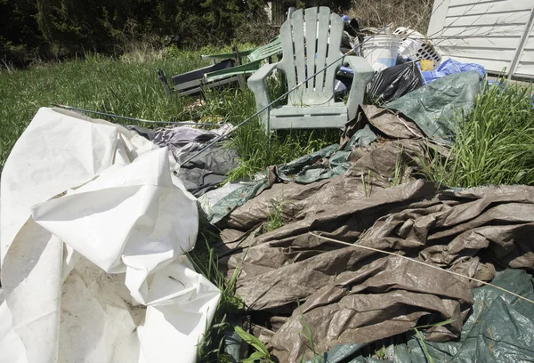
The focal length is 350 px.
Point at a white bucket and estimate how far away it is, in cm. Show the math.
Pixel: (381, 51)
Edge pixels: (367, 60), (400, 38)
Apparent span = √((400 - 367)² + (60 - 38)²) = 40 px
True span ≈ 31.3 cm
Depth = focal length · true span / apparent span = 350 · 31.3 / 40 = 273.9 cm
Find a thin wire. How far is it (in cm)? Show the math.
Pixel: (279, 98)
Edge pixels: (181, 164), (391, 23)
Apparent span = √((391 - 181)² + (164 - 23)²) = 253 px
True span ≈ 128.1 cm
Depth = focal length · true span / apparent span = 350 · 128.1 / 253 = 177.2 cm
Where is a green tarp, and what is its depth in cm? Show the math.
Pixel: (296, 173)
Edge pixels: (207, 217), (375, 137)
Apparent span = √((375 - 207)² + (217 - 137)²) = 186 px
True span ≈ 90.7 cm
Depth = focal length · true span / apparent span = 350 · 90.7 / 186 = 170.7 cm
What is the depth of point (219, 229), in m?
1.469
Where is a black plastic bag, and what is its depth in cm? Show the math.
Pixel: (395, 82)
Edge pixels: (369, 94), (419, 71)
Apparent span = √((419 - 369)² + (94 - 71)²) = 55 px
True span ≈ 35.8 cm
Depth = focal length · true span / apparent span = 350 · 35.8 / 55 = 227.8 cm
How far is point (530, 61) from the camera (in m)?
2.693
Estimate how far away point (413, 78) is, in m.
2.249
